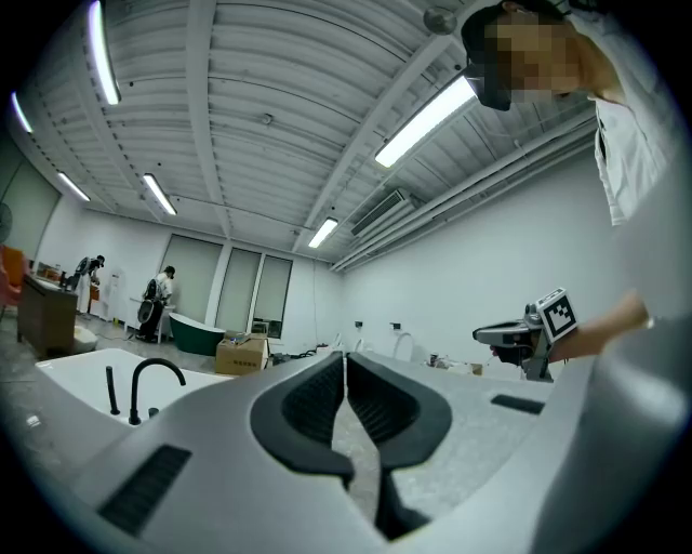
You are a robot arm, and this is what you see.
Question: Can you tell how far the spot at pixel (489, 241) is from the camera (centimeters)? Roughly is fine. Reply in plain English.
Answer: From where the picture was taken, the spot at pixel (489, 241) is about 159 cm away.

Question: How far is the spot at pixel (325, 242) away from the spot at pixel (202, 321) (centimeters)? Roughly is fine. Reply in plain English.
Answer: A straight line from the spot at pixel (325, 242) to the spot at pixel (202, 321) would be 368 cm long.

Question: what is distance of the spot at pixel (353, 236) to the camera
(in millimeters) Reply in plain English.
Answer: The spot at pixel (353, 236) sits 3697 mm from the camera.

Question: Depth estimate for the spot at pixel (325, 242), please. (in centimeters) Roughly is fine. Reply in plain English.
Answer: The range from the camera to the spot at pixel (325, 242) is 409 cm.

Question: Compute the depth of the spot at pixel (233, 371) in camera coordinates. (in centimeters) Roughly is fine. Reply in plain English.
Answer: In this image, the depth of the spot at pixel (233, 371) is roughly 207 cm.

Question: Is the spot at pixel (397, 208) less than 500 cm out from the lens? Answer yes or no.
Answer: Yes.

